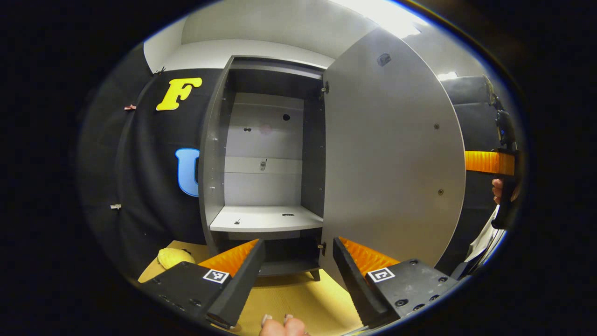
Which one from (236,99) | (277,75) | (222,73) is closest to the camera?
(222,73)

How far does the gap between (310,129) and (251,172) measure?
331 millimetres

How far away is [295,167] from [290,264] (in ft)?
1.576

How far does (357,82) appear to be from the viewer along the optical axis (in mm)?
292

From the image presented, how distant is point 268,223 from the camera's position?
1.421 feet

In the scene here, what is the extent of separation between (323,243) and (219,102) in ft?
2.016

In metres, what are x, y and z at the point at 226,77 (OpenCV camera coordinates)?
(-0.240, -0.360, 0.377)

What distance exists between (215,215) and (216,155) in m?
0.232

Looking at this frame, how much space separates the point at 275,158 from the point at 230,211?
32.5 centimetres

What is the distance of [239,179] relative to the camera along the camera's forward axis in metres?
0.614

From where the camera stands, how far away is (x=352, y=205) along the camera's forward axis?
1.064 ft

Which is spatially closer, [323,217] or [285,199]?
[323,217]

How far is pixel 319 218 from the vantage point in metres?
0.490

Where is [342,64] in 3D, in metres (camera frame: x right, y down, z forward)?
(0.140, -0.371, 0.337)

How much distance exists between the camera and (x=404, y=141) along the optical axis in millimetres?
204

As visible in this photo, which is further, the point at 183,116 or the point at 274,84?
the point at 183,116

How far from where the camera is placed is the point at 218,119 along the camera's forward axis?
412 millimetres

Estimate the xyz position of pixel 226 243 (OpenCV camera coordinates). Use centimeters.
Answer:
(-30.0, 35.9, 51.8)

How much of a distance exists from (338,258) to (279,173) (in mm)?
579

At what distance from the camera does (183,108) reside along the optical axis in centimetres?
66.3

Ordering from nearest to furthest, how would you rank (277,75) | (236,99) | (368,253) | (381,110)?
(368,253)
(381,110)
(277,75)
(236,99)

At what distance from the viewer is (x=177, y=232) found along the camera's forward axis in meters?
0.626

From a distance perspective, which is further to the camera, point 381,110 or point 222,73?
point 222,73
